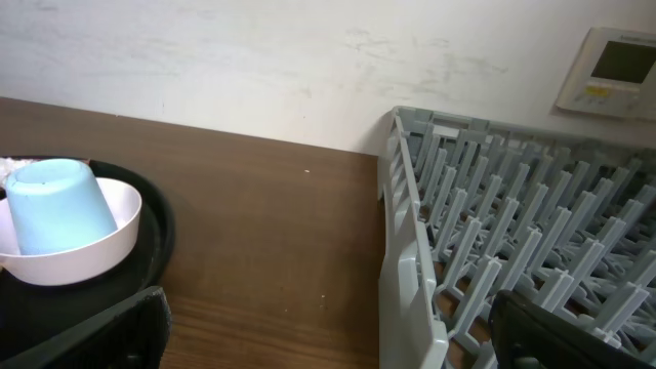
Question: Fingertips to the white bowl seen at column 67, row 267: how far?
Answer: Approximately 26.6 cm.

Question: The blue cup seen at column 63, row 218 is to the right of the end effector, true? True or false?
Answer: False.

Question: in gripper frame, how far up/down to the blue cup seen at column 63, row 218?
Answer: Down by 6.2 cm.

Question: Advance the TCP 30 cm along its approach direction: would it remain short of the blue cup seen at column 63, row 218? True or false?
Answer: False.

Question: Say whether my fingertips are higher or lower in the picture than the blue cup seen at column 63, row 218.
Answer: Lower.

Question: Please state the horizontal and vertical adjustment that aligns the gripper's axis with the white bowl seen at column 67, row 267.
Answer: Left by 20.6 cm / down by 9.8 cm.

